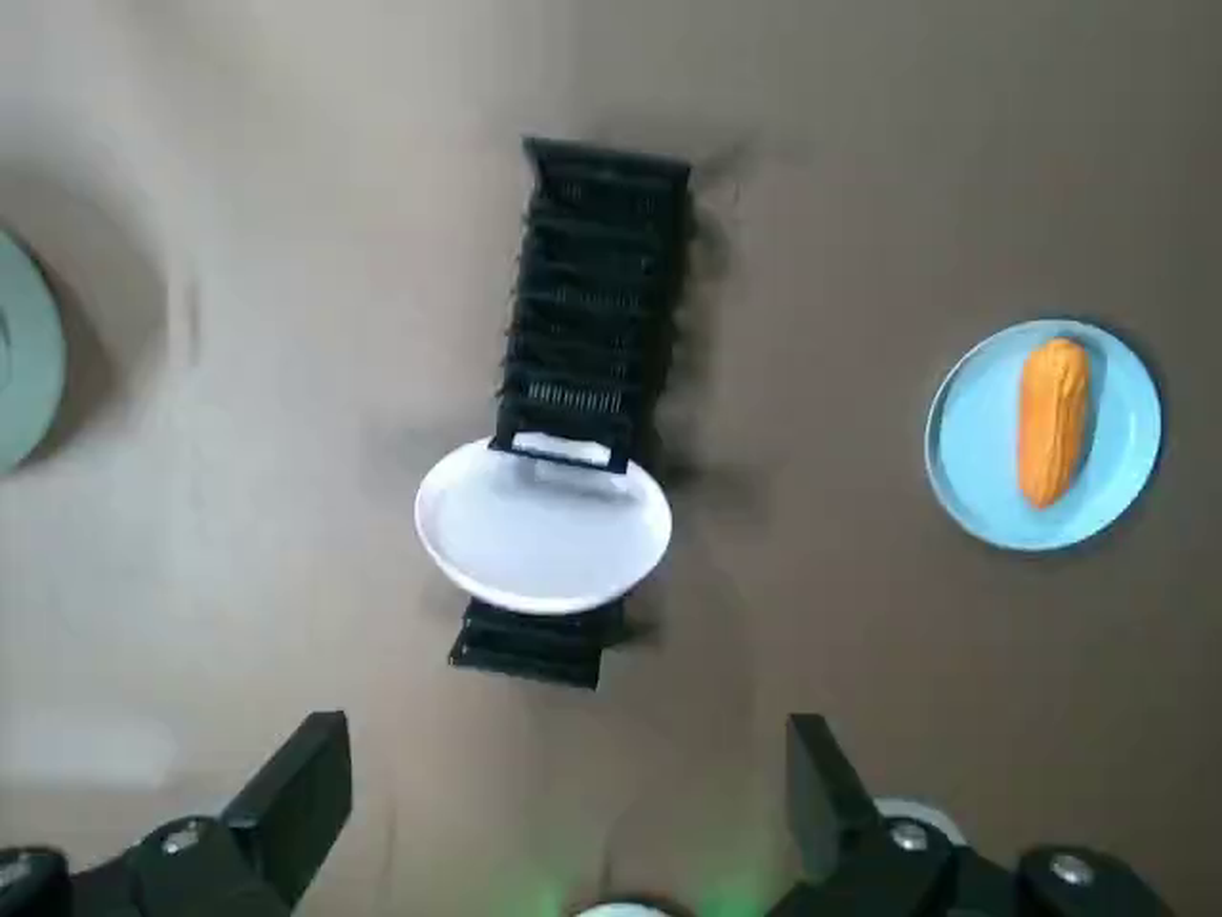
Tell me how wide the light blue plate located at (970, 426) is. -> About 18.3 cm
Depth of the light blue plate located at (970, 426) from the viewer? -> About 59.9 cm
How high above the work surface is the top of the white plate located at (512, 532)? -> About 16.4 cm
